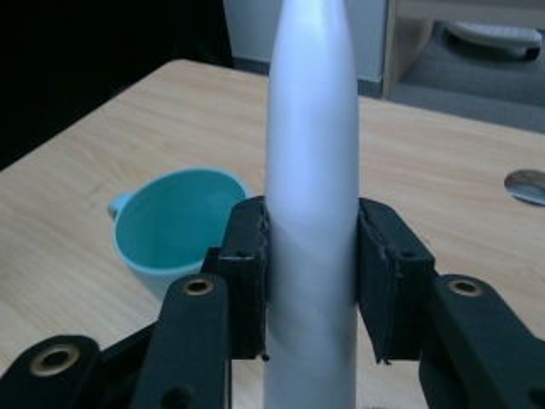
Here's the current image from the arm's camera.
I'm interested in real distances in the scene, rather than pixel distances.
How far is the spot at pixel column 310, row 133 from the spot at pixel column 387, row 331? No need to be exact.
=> ~5 cm.
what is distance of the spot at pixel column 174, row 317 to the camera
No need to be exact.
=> ~6 cm.
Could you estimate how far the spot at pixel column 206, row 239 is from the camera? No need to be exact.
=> ~29 cm.
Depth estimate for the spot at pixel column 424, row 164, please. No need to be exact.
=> ~37 cm.
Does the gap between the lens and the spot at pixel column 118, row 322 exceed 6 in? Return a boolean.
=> True
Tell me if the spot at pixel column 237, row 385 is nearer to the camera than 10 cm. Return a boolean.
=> False
